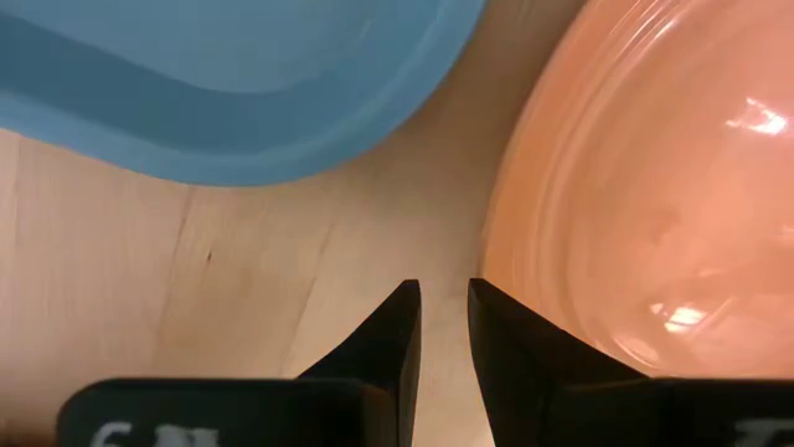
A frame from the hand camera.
Q: How far must the arm move sideways so the gripper is aligned with the plate at <238, 92>, in m? A rough figure will do. Tell me briefly.
A: Looks like 0.06 meters to the left.
Q: What is the up/down distance the TCP must travel in the tool frame to align with the plate at <238, 92>, in m? A rough figure will do. Answer in a sentence.
A: The plate at <238, 92> is 0.05 meters up.
